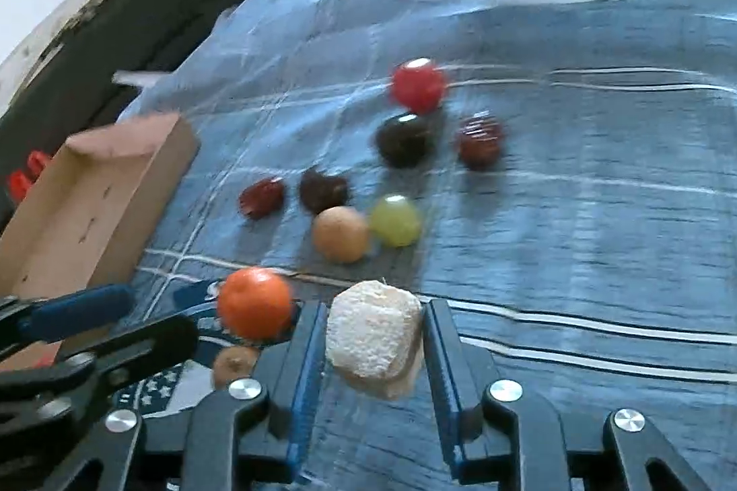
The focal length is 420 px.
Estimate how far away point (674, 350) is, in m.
0.11
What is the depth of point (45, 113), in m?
0.90
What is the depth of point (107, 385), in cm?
10.0
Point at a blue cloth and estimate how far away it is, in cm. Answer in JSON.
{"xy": [696, 210], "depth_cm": 14.0}
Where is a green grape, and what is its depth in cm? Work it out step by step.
Pixel: (394, 219)
Endpoints: (377, 203), (416, 239)
Size in pixels = sqrt((416 - 377)^2 + (239 - 203)^2) = 53 px
True size ≈ 2.4 cm
Distance = focal length * true size / size in pixels = 420 * 2.4 / 53 = 19.0 cm
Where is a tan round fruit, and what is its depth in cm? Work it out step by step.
Pixel: (341, 231)
Endpoints: (340, 206), (340, 262)
Size in pixels = 262 - 206 = 56 px
True size ≈ 2.6 cm
Distance = focal length * true size / size in pixels = 420 * 2.6 / 56 = 19.5 cm
